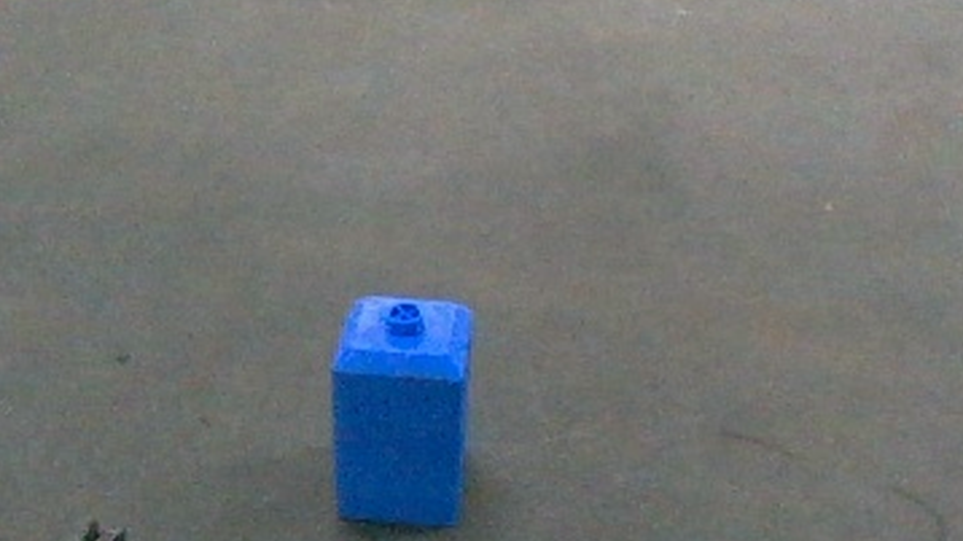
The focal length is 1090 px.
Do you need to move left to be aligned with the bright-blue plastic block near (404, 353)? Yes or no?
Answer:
yes
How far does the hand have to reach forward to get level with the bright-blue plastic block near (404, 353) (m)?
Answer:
around 0.23 m
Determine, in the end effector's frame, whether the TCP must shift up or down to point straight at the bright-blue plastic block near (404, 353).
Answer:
down
